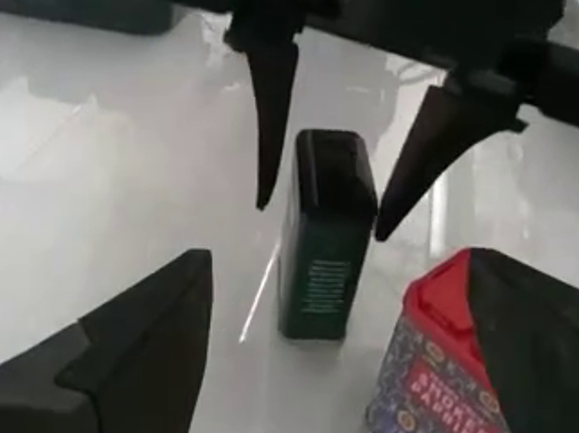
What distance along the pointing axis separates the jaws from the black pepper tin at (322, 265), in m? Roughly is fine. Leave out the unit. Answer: 0.12
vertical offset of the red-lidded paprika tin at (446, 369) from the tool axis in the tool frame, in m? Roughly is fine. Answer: 0.07 down
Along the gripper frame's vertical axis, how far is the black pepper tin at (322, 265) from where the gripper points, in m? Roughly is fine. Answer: 0.06 down
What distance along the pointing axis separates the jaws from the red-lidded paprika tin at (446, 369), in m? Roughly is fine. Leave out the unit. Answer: 0.06
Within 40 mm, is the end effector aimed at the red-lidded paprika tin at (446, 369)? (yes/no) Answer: No
